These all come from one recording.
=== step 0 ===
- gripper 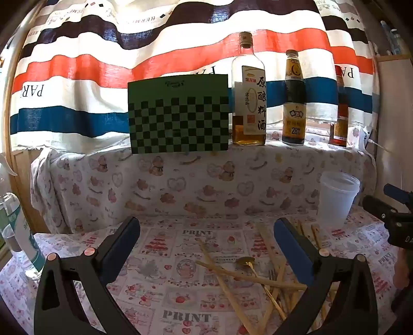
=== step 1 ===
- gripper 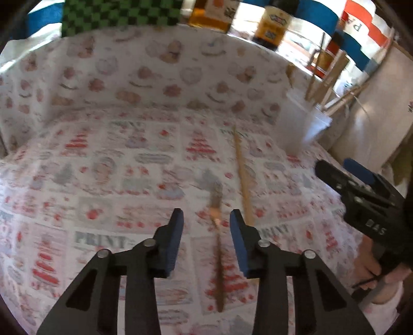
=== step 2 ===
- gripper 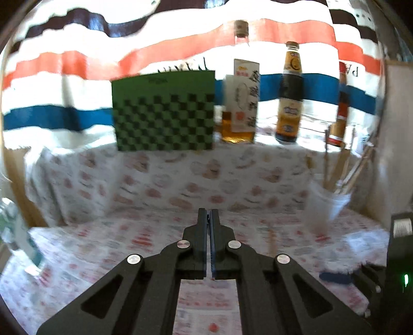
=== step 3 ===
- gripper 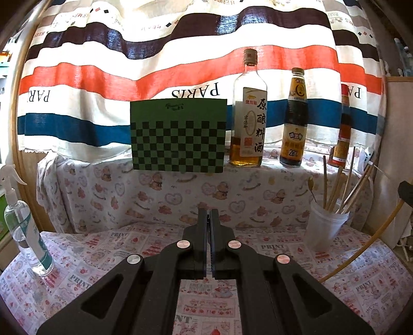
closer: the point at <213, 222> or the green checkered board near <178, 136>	point at <213, 222>
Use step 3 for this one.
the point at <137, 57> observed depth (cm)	30.4
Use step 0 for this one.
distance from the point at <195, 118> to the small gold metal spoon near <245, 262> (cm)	23.7
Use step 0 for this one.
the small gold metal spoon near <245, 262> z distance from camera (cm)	20.1
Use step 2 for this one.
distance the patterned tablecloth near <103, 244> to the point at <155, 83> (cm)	29.9
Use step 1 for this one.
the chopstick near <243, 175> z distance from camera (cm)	20.0
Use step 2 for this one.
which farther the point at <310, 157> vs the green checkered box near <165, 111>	point at <310, 157>
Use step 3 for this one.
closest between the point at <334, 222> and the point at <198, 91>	point at <334, 222>
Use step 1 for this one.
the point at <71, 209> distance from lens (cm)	11.4
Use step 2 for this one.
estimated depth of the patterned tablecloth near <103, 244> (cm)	23.1
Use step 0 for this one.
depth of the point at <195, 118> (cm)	24.9
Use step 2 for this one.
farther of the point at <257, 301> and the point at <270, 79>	point at <270, 79>
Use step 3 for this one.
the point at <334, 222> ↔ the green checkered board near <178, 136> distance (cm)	33.8
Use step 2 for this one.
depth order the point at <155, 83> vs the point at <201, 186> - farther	point at <201, 186>
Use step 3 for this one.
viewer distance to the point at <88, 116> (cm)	28.7
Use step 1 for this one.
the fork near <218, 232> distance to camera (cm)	14.6
